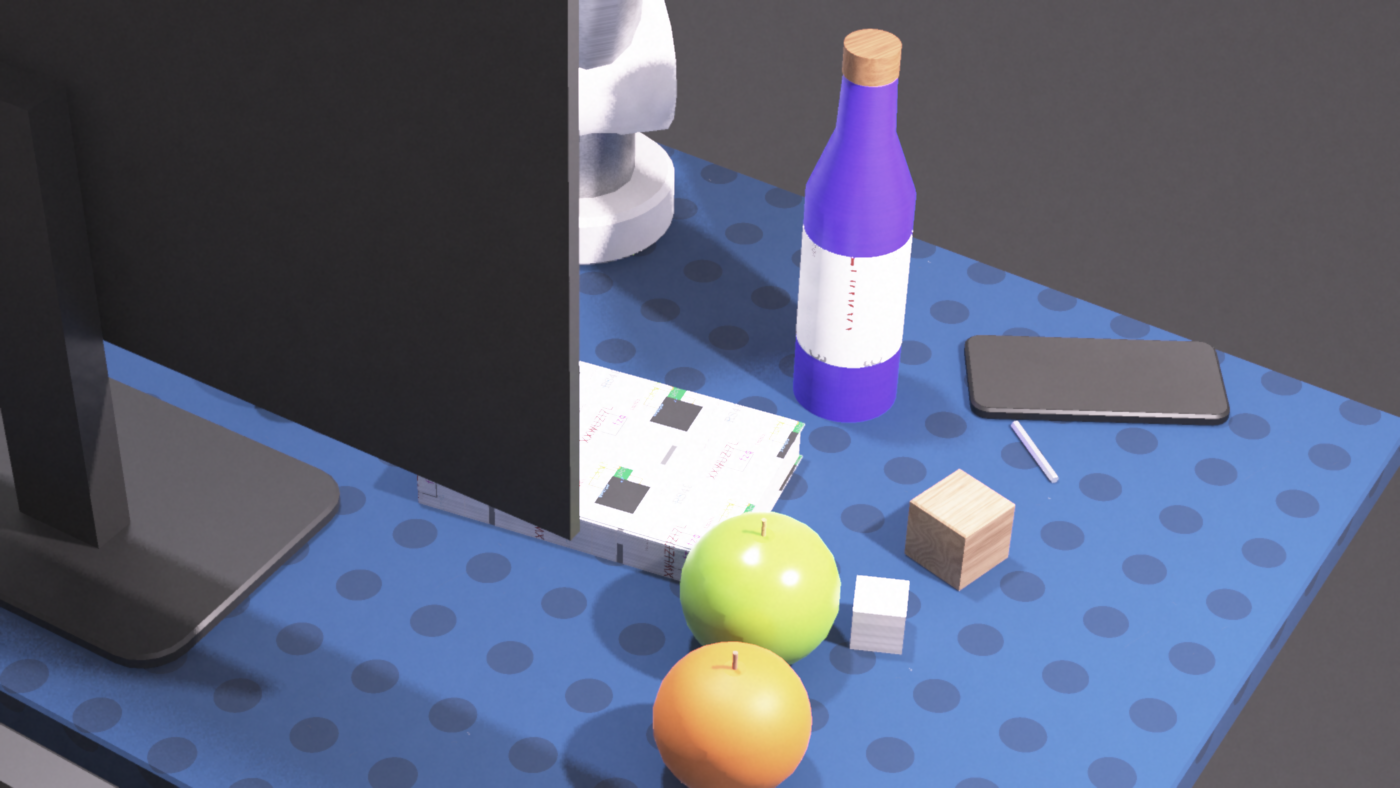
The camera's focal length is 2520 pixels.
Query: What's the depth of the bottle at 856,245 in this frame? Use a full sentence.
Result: The camera sees the bottle at 856,245 at a depth of 4.5 ft.
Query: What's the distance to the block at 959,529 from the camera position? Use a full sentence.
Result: The estimated depth of the block at 959,529 from the camera is 4.3 ft.
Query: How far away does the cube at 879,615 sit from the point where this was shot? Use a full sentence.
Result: The camera is separated from the cube at 879,615 by 4.2 ft.
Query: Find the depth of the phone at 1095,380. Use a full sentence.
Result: The phone at 1095,380 appears at a camera distance of 4.8 ft.
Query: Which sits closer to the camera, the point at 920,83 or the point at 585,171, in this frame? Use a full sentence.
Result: Looking at the point at 920,83 and the point at 585,171, what sits nearer the lens is the point at 585,171.
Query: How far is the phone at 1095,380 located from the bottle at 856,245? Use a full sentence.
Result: The phone at 1095,380 and the bottle at 856,245 sit about 0.6 ft from each other.
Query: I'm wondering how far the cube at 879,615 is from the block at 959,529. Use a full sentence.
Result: The distance of the block at 959,529 from the cube at 879,615 is about 0.2 ft.
